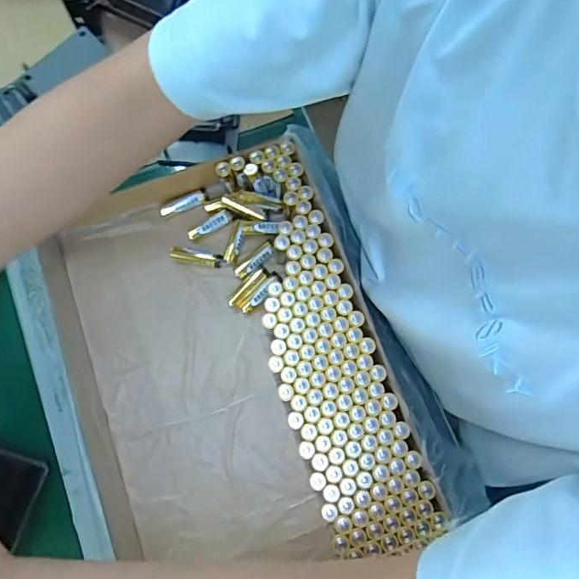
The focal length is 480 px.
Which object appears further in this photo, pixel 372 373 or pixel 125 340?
pixel 125 340

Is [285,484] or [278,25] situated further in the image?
[285,484]

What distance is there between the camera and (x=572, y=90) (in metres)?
0.188

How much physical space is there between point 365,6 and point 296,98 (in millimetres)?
87

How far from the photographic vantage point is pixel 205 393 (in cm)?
44.7

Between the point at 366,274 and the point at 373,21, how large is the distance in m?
0.235

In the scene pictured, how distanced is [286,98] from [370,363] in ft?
0.726

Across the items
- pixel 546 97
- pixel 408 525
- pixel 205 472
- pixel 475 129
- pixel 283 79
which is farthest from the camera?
pixel 205 472

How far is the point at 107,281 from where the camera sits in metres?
0.476

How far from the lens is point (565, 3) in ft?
0.614

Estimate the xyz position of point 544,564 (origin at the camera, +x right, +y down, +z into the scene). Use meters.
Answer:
(0.114, 0.123, 0.221)

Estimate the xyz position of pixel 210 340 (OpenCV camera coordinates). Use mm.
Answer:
(-75, 49, 462)

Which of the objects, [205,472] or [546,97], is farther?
[205,472]

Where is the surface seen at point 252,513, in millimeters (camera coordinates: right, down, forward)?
(-32, 193, 422)

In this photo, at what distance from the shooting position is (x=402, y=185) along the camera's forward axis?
0.300m

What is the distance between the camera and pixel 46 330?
1.512ft

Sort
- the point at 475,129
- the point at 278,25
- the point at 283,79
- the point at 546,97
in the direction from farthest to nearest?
the point at 283,79 → the point at 278,25 → the point at 475,129 → the point at 546,97

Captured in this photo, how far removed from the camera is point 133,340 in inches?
18.29

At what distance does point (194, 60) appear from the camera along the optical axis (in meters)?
0.302

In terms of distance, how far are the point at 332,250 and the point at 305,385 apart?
0.398ft

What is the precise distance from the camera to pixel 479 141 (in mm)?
232

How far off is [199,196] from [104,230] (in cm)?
10.0

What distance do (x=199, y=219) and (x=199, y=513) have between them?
268 millimetres
